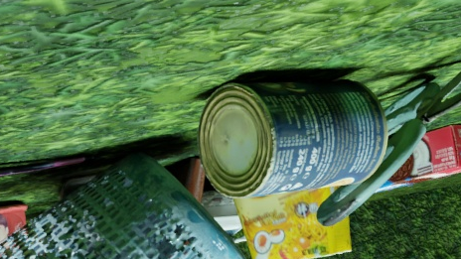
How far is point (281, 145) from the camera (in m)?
0.575
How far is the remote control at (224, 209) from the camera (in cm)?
102.5
